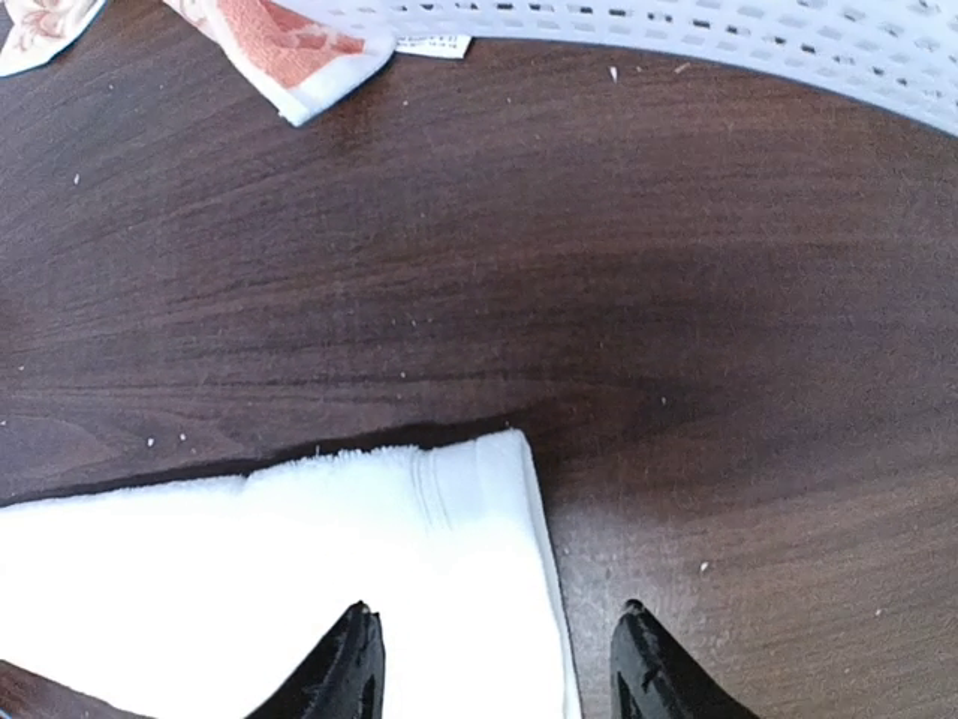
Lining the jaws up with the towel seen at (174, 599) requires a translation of 14.1 cm left and 8.4 cm down.
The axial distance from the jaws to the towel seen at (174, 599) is 5.7 cm.
